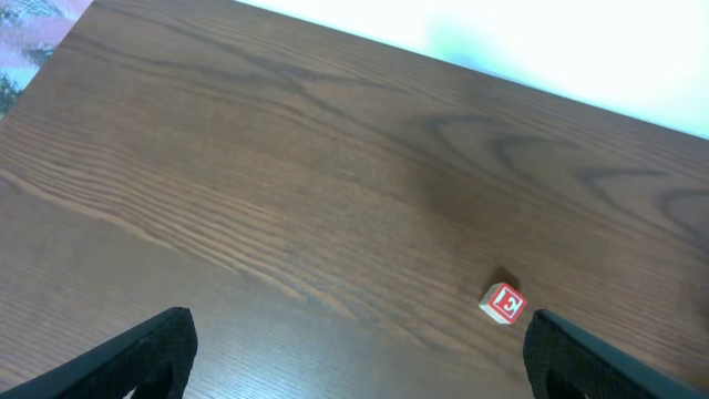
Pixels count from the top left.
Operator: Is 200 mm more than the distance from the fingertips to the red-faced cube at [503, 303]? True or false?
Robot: false
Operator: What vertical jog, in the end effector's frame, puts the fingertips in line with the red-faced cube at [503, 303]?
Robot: 179 mm down
